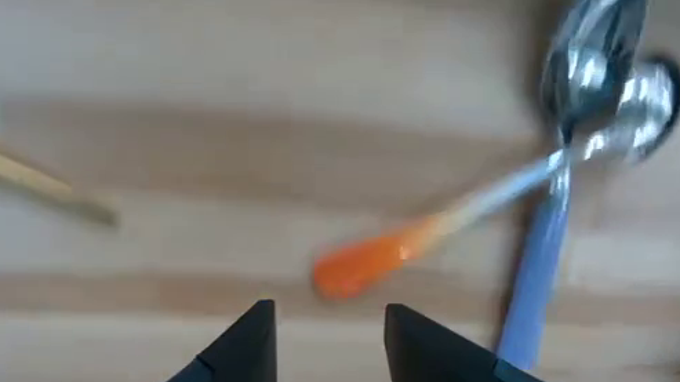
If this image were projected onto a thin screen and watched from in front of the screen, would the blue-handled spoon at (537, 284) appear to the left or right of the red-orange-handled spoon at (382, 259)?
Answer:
Right
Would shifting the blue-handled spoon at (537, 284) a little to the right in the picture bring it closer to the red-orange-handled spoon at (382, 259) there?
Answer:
No
